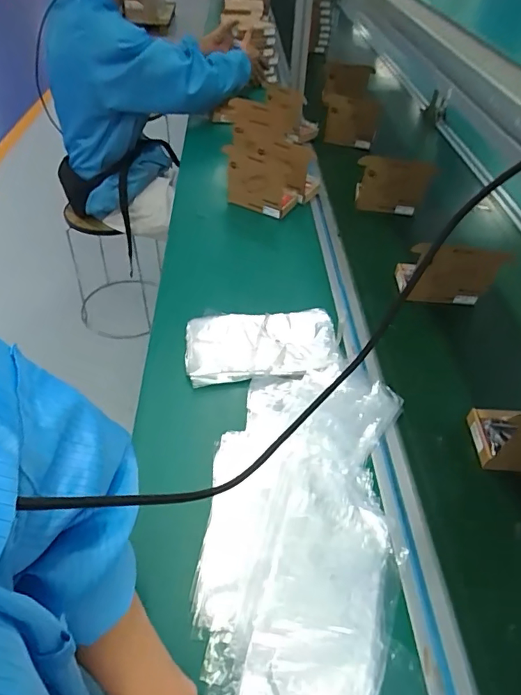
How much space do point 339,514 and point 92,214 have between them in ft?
4.219

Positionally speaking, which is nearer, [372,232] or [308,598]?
[308,598]

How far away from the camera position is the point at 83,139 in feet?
4.420

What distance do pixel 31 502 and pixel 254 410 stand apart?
0.443 meters

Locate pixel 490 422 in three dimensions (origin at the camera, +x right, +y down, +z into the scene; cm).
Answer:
(30.2, 9.8, 62.5)

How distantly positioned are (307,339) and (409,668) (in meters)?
0.419

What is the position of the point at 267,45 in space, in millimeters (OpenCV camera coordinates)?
(24, -973, 1538)

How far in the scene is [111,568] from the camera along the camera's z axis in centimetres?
30.7

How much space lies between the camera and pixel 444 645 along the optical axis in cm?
46.4

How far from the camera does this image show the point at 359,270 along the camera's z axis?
1.214m

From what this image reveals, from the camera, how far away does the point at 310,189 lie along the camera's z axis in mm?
1047

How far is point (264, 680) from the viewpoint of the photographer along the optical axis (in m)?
0.423

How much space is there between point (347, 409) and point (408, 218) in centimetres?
62.3

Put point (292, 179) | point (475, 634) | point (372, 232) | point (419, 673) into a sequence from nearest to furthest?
point (419, 673), point (475, 634), point (292, 179), point (372, 232)

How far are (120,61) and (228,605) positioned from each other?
1.238 meters

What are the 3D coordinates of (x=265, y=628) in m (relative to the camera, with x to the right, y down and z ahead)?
(0.004, 0.267, 0.453)

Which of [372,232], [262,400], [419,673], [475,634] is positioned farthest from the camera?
[372,232]

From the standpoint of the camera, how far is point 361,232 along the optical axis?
3.785 ft

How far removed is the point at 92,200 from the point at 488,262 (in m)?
1.141

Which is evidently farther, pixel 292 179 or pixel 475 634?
pixel 292 179

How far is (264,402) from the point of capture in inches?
25.36

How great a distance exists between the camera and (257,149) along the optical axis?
952 mm

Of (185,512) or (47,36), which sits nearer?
(185,512)
